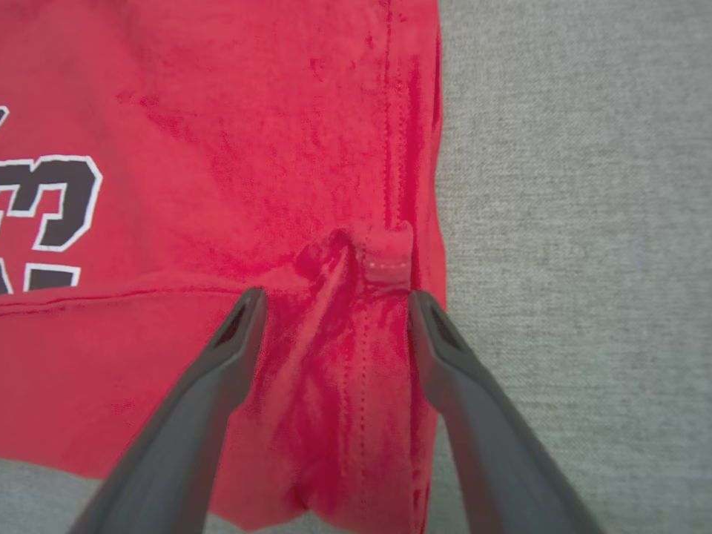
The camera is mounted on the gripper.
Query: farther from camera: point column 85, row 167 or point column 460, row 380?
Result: point column 85, row 167
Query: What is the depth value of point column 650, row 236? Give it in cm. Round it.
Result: about 11 cm
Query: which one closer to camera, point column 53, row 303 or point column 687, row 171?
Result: point column 687, row 171
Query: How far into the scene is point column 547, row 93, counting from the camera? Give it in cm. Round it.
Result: about 12 cm
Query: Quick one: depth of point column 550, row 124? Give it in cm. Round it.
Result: about 12 cm
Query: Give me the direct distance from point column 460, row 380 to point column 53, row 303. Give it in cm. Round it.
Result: about 15 cm
